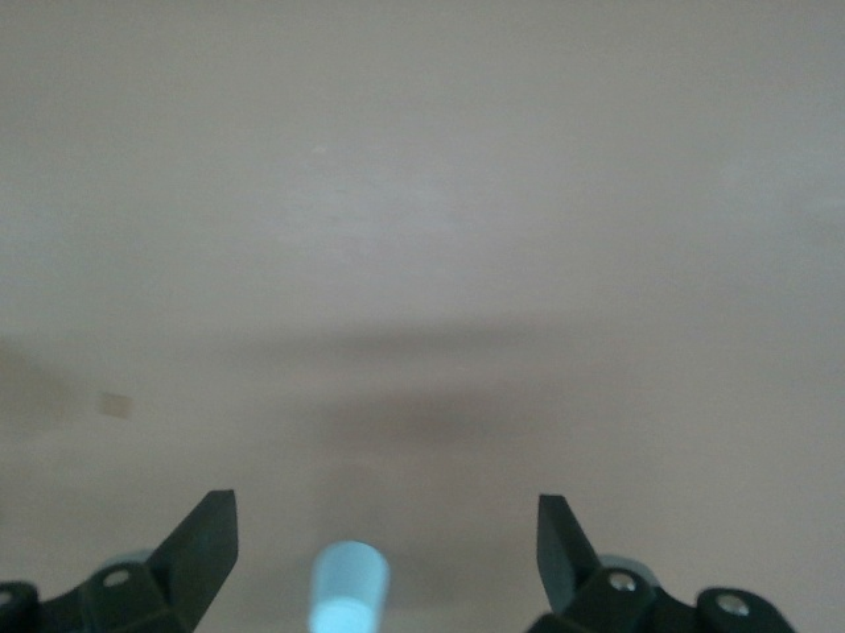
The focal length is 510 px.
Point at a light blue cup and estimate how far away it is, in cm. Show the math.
Pixel: (350, 579)
Edges: (311, 585), (386, 590)
Size in pixels = sqrt((386 - 311)**2 + (590 - 585)**2) = 75 px
True size ~ 7.6 cm
Distance from the camera = focal length * true size / size in pixels = 510 * 7.6 / 75 = 51.7 cm
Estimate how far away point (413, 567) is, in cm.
54.9
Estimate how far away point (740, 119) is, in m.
0.517
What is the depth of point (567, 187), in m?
0.514
